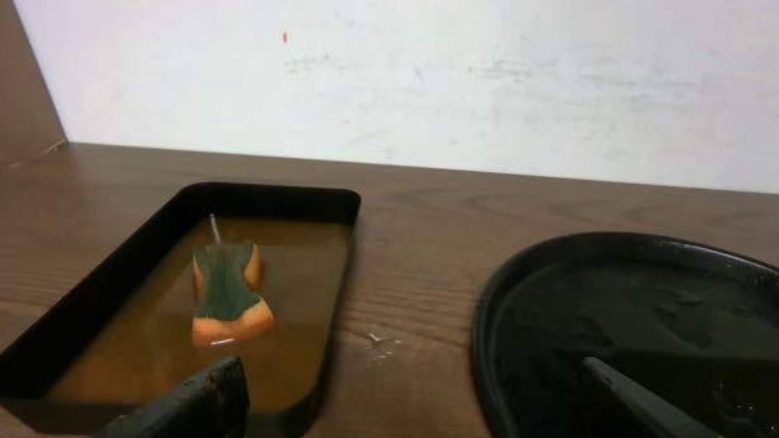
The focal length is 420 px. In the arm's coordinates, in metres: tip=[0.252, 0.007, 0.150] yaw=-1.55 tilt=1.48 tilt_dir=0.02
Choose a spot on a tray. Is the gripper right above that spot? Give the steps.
Tray: pixel (45, 365)
Where the gripper would land: below the picture
Offset right in the picture ≈ -0.225 m
Offset up in the picture ≈ 0.117 m
Picture right, in the arm's axes = (cos(yaw), sin(yaw)) = (cos(-1.55), sin(-1.55)) = (0.021, -1.000)
Picture up, in the arm's axes = (-sin(yaw), cos(yaw)) = (1.000, 0.021)
Move = offset right × picture right + offset up × picture up = -0.225 × (0.021, -1.000) + 0.117 × (1.000, 0.021) = (0.112, 0.227) m
Goal = tip + move = (0.252, 0.007) + (0.112, 0.227) = (0.364, 0.234) m
Length of the move = √(0.112² + 0.227²) = 0.253 m
Lined up (within 0.02 m)? 0.253 ≥ 0.02, so no
